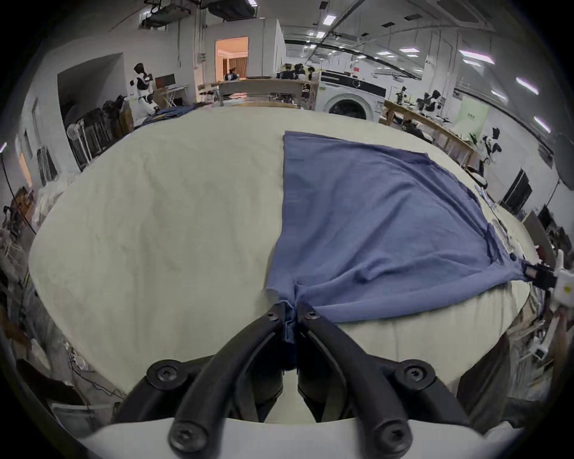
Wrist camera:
<question>need distance the point at (x=389, y=180) to the point at (x=224, y=127)
a) 12 cm
b) 24 cm
c) 6 cm
d) 49 cm</question>
<answer>d</answer>
<question>need distance the point at (x=161, y=114) to the point at (x=234, y=146)
a) 75 cm
b) 39 cm
c) 142 cm
d) 270 cm</question>
<answer>a</answer>
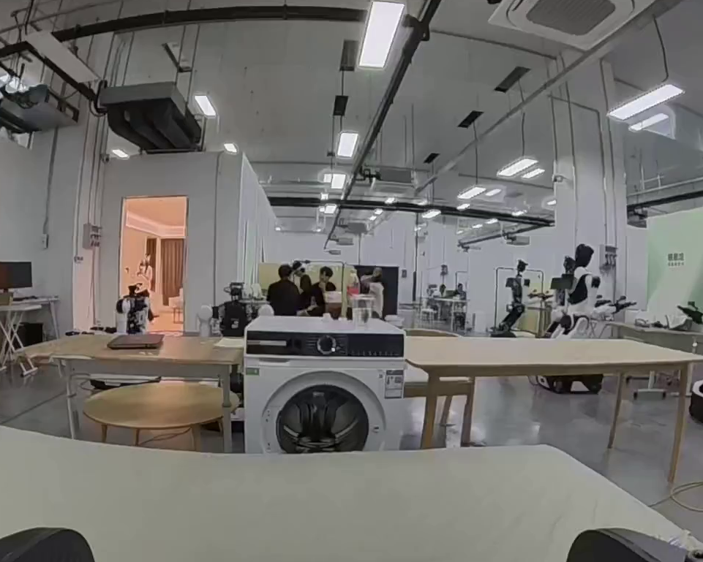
<question>need distance the point at (x=572, y=423) to the point at (x=574, y=446)
a) 34 cm
b) 91 cm
c) 56 cm
d) 21 cm</question>
<answer>c</answer>
<question>need distance the point at (x=344, y=245) to the point at (x=211, y=254)
a) 276 cm
b) 540 cm</question>
<answer>a</answer>
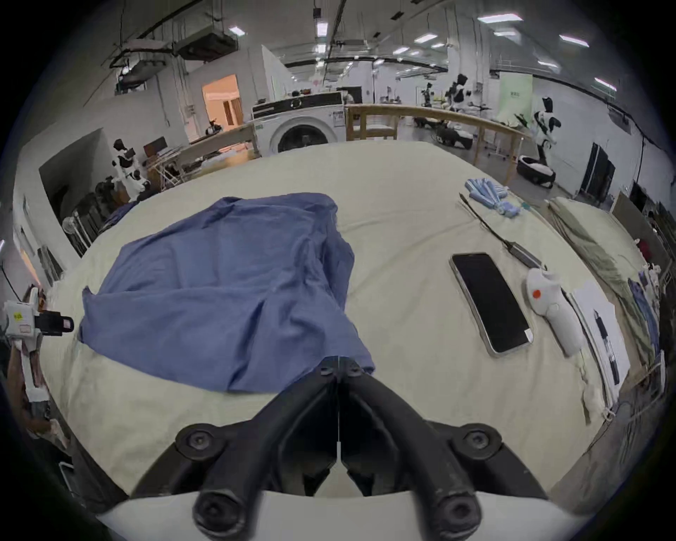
<question>need distance the point at (x=237, y=168) to the point at (x=228, y=313)
a) 117 cm
b) 78 cm</question>
<answer>b</answer>
<question>need distance the point at (x=369, y=204) to the point at (x=257, y=212)
a) 20 cm
b) 10 cm</question>
<answer>a</answer>
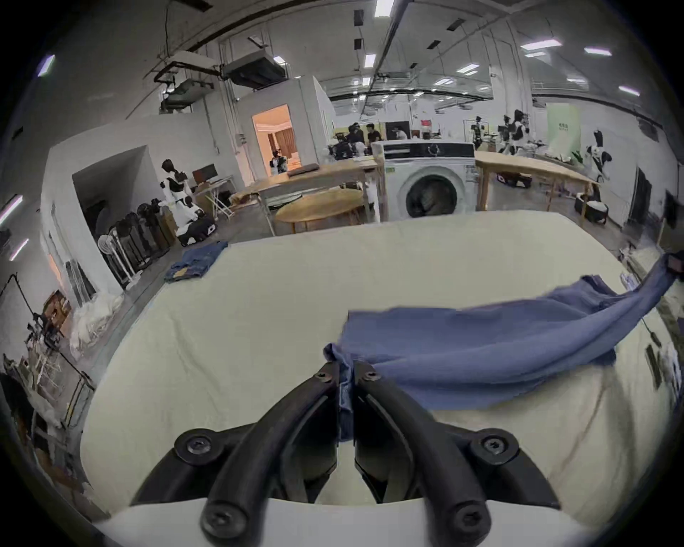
<question>need distance the point at (x=252, y=312) to the point at (x=276, y=137)
a) 166 cm
b) 323 cm
c) 1222 cm
d) 628 cm</question>
<answer>d</answer>
<question>need distance the point at (x=288, y=281) to the point at (x=191, y=202)
a) 170 cm
b) 340 cm</question>
<answer>b</answer>
